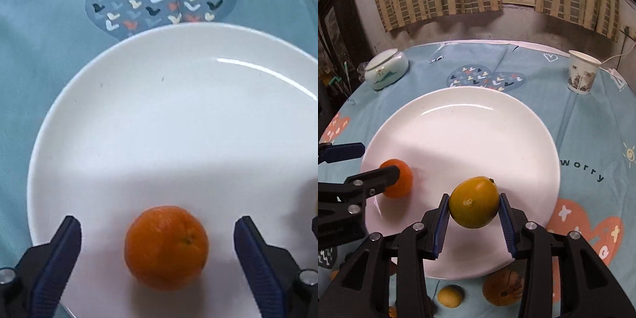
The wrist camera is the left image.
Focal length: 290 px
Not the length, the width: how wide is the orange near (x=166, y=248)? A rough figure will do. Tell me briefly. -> Approximately 4 centimetres.
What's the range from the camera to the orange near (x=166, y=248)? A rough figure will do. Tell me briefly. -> Somewhere near 13 centimetres.
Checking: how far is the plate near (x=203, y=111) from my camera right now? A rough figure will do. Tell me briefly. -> Its depth is about 22 centimetres.
